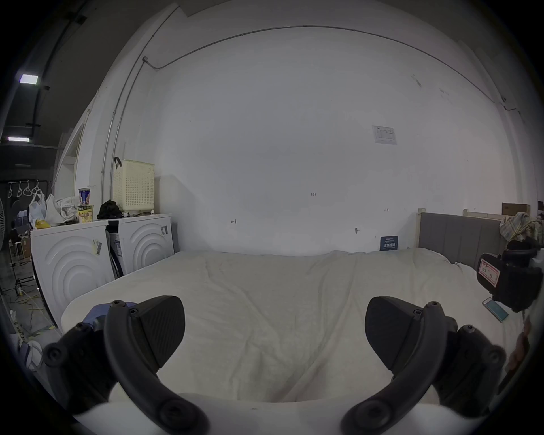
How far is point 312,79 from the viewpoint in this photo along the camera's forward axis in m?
1.088

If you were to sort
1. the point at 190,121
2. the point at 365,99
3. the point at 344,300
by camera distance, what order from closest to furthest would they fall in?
the point at 344,300 → the point at 365,99 → the point at 190,121

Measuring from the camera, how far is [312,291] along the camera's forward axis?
626mm

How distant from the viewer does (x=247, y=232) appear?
129.4 cm

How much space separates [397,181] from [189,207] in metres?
1.848

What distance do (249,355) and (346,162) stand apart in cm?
129.0

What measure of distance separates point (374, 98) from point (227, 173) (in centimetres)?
152.4

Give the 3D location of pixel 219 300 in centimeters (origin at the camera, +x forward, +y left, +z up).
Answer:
(56.8, 21.0, -32.6)

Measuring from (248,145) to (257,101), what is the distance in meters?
0.454

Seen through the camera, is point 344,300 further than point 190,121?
No

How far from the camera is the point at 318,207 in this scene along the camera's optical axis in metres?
1.184

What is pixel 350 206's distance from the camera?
3.747 ft

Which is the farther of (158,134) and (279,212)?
(158,134)

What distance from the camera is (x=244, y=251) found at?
1308 mm

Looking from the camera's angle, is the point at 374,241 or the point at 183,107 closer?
the point at 374,241

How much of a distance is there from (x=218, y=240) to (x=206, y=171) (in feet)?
2.067

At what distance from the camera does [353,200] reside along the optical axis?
113.4 cm

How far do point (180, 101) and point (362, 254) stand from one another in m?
2.363

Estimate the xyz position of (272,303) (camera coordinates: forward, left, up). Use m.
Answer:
(0.554, -0.002, -0.323)

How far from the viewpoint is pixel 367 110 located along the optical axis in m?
1.038

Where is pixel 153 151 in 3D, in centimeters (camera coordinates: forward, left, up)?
(144.2, 138.0, 77.5)

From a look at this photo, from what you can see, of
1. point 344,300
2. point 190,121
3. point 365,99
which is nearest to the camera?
point 344,300

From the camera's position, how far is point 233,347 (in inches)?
13.36
